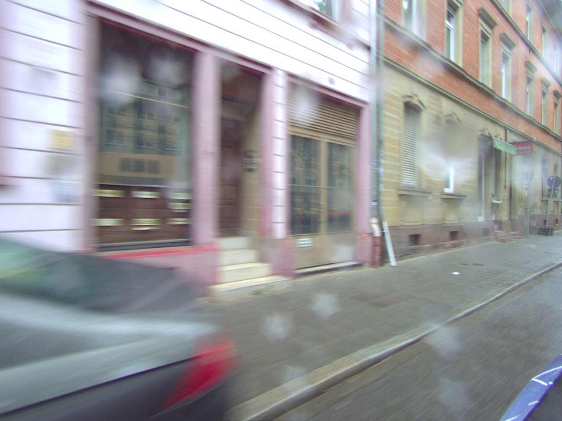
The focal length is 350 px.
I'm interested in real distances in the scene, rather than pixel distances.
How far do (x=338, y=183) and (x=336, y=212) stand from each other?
3.95 feet

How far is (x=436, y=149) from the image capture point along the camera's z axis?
1009 cm

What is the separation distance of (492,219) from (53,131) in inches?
567

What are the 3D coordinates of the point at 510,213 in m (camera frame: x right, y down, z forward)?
(9.45, 0.12, 14.91)

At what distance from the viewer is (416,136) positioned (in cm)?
960

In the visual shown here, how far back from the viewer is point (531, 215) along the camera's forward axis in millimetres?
18189

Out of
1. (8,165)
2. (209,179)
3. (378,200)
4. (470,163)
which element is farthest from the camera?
(470,163)

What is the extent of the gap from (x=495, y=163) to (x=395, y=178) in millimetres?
8520

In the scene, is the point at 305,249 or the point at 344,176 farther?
the point at 344,176

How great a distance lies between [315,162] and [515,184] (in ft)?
43.8

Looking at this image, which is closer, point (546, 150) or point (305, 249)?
point (305, 249)

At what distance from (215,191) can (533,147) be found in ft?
59.5

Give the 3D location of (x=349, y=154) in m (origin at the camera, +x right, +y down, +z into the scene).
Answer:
(1.55, -1.23, 7.98)

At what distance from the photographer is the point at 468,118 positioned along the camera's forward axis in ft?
38.5

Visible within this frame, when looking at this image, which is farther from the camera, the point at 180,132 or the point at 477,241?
the point at 477,241

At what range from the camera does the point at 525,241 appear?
13.5 meters

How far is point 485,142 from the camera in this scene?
13428mm

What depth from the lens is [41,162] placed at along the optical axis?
3564mm

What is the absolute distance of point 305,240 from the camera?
21.8 ft

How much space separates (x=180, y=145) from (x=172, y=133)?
746mm

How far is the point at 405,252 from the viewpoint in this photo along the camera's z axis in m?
8.71

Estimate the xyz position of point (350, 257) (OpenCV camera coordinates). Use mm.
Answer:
(1480, 969, 7608)

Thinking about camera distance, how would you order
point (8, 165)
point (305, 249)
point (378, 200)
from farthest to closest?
point (378, 200) → point (305, 249) → point (8, 165)
